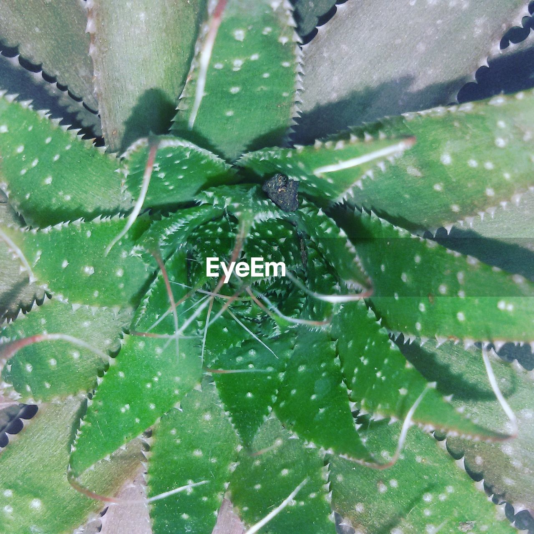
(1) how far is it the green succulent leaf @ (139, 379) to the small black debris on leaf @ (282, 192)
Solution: Around 1.5 in
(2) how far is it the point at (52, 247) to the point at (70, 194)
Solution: Around 0.4 in
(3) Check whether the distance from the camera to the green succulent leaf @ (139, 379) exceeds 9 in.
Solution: Nope
